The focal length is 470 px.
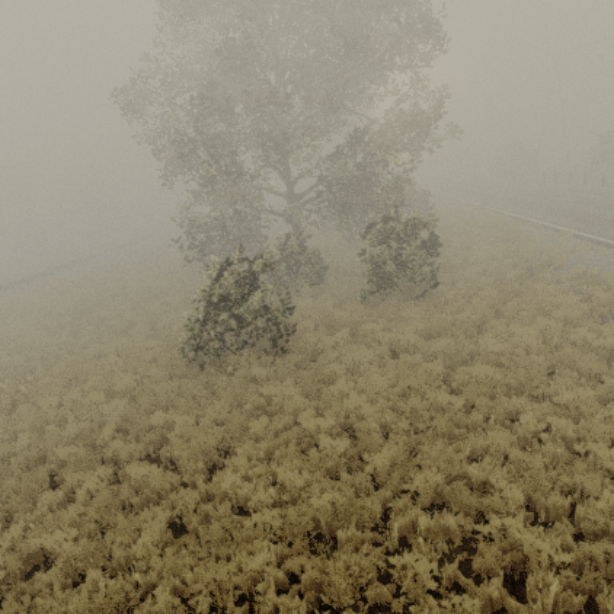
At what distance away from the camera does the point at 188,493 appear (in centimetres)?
788

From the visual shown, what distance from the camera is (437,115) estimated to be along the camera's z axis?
72.7 feet

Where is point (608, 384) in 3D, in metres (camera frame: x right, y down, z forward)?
(5.51, 1.48, 9.08)

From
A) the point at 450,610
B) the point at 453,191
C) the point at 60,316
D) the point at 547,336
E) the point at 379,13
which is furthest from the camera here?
the point at 453,191

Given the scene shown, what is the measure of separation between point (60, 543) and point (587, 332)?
11.2m

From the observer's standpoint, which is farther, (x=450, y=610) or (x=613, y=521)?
(x=613, y=521)

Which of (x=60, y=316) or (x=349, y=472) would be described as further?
(x=60, y=316)

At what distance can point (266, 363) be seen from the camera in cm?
1246

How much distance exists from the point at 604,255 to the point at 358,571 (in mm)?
17188

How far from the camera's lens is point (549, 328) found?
11.8m

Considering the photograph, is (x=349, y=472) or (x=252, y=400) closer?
(x=349, y=472)

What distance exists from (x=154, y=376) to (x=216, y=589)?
26.3 feet

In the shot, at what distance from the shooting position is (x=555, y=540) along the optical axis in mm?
5593

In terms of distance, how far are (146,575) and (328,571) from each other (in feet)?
8.25

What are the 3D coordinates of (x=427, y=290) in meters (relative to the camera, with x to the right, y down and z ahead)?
(4.01, -0.50, 16.47)

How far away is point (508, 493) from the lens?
6.36 meters

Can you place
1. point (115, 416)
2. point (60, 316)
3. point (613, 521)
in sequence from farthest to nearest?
1. point (60, 316)
2. point (115, 416)
3. point (613, 521)

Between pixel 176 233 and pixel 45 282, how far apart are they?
2798cm

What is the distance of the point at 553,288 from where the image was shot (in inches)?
575

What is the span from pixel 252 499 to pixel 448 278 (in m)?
12.9
